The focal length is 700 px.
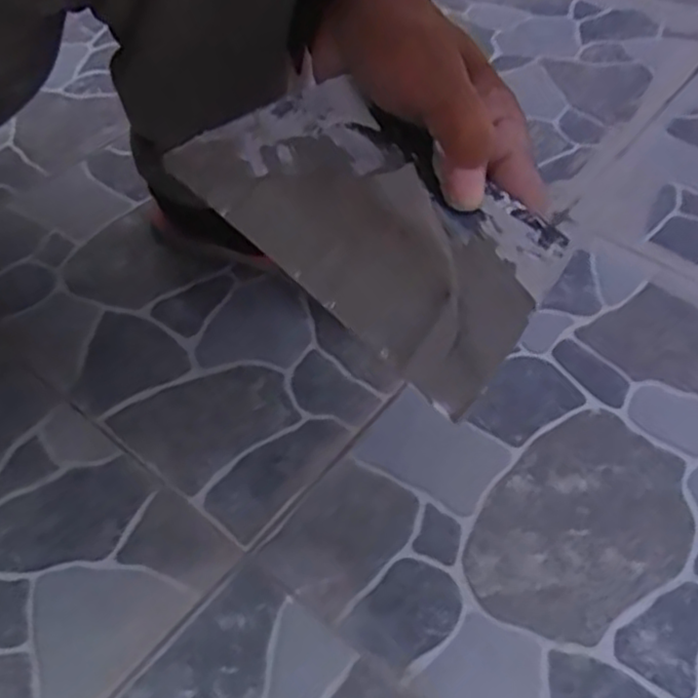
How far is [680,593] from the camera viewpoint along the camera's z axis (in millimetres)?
425

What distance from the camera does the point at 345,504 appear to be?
1.511 feet

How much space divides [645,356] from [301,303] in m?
0.269

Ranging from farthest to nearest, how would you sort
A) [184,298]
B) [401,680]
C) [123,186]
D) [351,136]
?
[123,186] > [184,298] > [401,680] > [351,136]

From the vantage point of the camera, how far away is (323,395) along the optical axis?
1.674 feet

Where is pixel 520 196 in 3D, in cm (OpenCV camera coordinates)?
(6.8, -6.1, 27.8)

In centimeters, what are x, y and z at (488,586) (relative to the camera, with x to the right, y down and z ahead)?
(8.5, 14.5, 42.7)

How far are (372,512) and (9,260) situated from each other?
38.2cm

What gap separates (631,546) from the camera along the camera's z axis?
0.441 m

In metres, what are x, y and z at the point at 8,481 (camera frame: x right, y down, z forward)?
(-0.229, 0.090, 0.472)

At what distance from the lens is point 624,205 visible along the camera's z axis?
639 millimetres

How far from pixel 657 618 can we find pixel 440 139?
0.319 metres

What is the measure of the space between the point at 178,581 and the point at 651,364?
369 millimetres

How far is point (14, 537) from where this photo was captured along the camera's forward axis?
45.1 centimetres

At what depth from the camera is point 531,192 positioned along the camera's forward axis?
0.909 ft

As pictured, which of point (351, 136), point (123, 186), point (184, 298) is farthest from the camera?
point (123, 186)

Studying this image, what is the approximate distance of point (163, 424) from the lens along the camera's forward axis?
49.9 centimetres

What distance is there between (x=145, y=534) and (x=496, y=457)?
0.238m

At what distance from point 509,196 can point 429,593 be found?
0.839ft

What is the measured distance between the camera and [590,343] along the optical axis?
1.766 feet

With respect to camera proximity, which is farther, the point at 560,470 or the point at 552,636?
the point at 560,470

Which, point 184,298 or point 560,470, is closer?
point 560,470

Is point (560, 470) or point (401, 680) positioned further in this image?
point (560, 470)
